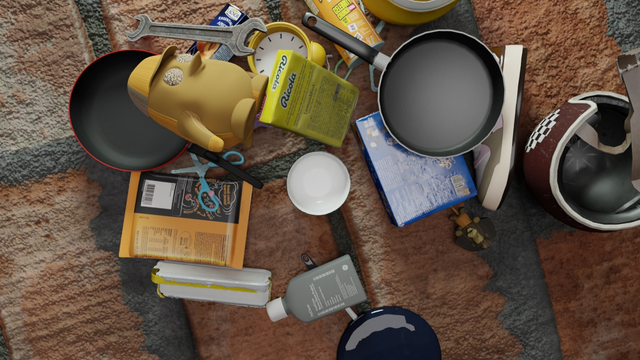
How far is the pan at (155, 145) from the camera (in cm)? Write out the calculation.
Edge pixels: (146, 51), (258, 188)
Real size parallel to the image plane ≈ 31.2 cm
Apparent size = √((258 − 146)² + (188 − 51)²) = 177 px
Focal length ≈ 460 px
Depth = focal length × real size ÷ apparent size = 460 × 31.2 ÷ 177 = 81.1 cm
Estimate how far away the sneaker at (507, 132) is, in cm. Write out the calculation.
Edge pixels: (509, 44), (488, 209)
Real size parallel to the image plane ≈ 29.8 cm
Apparent size = √((509 − 488)² + (209 − 44)²) = 166 px
Depth = focal length × real size ÷ apparent size = 460 × 29.8 ÷ 166 = 82.6 cm
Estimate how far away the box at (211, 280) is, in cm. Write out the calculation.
Edge pixels: (151, 278), (271, 289)
Real size parallel to the image plane ≈ 21.5 cm
Apparent size = √((271 − 151)² + (289 − 278)²) = 121 px
Depth = focal length × real size ÷ apparent size = 460 × 21.5 ÷ 121 = 81.7 cm
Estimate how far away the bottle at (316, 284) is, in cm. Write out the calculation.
Edge pixels: (270, 319), (361, 282)
Real size parallel to the image plane ≈ 17.7 cm
Apparent size = √((361 − 270)² + (319 − 282)²) = 98 px
Depth = focal length × real size ÷ apparent size = 460 × 17.7 ÷ 98 = 83.1 cm
